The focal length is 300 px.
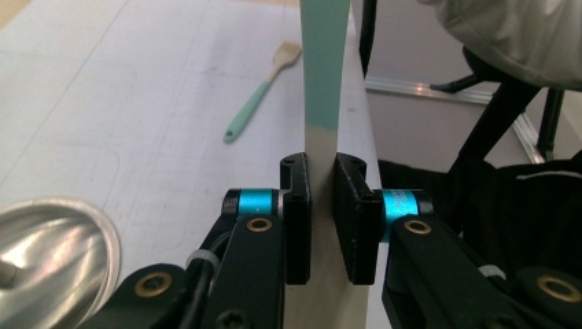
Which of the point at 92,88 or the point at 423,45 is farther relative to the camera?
the point at 423,45

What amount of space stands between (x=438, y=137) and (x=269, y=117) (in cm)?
106.4

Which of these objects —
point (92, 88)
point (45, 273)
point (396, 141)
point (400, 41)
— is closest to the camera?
point (45, 273)

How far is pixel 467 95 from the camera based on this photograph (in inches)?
53.78

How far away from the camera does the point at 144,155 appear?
31.4cm

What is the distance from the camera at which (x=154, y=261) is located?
0.837ft

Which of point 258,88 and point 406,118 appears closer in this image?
point 258,88

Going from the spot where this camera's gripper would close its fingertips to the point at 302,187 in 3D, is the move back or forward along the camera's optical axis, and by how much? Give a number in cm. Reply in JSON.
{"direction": "back", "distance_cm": 3.1}

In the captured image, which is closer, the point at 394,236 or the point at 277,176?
the point at 394,236

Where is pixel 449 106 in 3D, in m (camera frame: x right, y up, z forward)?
(0.709, 0.261, 1.329)

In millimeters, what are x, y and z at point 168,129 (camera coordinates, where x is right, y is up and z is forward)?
(-139, 39, 336)

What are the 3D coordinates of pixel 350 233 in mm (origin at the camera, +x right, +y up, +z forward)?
(16, -19, 79)

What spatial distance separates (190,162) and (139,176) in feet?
0.167

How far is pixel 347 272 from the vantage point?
8.2 cm

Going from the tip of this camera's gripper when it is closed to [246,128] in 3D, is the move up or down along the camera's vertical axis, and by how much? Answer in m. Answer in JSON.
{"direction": "up", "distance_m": 0.050}

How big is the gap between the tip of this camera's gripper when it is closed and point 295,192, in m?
0.035

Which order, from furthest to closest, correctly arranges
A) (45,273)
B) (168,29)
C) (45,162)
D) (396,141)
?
(396,141)
(168,29)
(45,162)
(45,273)

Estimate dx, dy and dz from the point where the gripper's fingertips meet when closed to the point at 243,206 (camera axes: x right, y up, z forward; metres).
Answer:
(-0.022, -0.003, -0.036)

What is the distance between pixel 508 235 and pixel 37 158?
1.828ft

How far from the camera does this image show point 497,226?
1.310 ft

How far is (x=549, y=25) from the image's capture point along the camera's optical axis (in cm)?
33.7

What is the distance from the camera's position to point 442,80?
1.404 metres

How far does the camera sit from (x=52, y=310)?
0.733ft

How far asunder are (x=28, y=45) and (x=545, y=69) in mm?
664

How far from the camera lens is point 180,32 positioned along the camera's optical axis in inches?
17.26

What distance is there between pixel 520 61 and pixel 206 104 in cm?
40.3

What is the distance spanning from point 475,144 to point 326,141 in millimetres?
577
